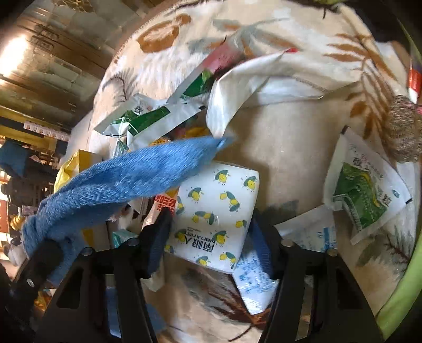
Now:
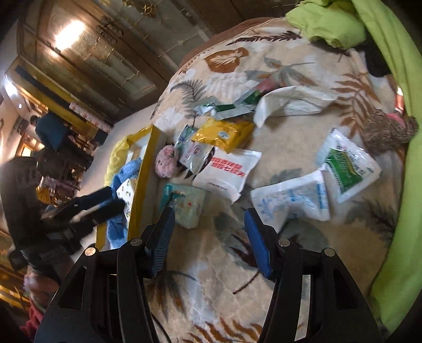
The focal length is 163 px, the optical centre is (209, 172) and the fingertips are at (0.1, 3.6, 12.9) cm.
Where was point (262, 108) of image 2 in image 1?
[218, 102]
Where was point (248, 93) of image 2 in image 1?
[190, 76]
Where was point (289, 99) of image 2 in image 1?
[267, 77]
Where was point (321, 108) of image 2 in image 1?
[324, 92]
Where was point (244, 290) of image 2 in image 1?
[240, 339]
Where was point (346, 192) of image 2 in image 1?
[364, 229]
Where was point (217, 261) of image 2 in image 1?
[200, 319]
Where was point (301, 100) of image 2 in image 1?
[289, 79]
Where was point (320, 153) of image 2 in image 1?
[328, 173]
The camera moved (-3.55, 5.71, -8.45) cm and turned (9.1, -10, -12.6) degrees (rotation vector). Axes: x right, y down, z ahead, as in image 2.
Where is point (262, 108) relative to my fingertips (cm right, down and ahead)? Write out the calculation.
In image 1: (218, 102)
Lens distortion: too large to triangulate
Estimated depth ≈ 18.6 cm
Right of the camera ≈ 6.6 cm
Down from the camera ≈ -8.0 cm
Offset = (right, down, depth) - fingertips = (6.6, -8.0, 18.6) - (0.1, 3.6, 12.9) = (6.5, -11.6, 5.7) cm
Would closing now pinch that exact spot? no
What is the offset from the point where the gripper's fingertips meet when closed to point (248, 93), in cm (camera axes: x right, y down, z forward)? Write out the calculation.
In image 1: (190, 76)
Lens distortion: too large to triangulate
Estimated depth ≈ 20.0 cm
Right of the camera ≈ 5.3 cm
Down from the camera ≈ -10.8 cm
Offset = (right, down, depth) - fingertips = (5.3, -10.8, 20.0) - (0.1, 3.6, 12.9) = (5.2, -14.4, 7.1) cm
Would closing now pinch that exact spot? no
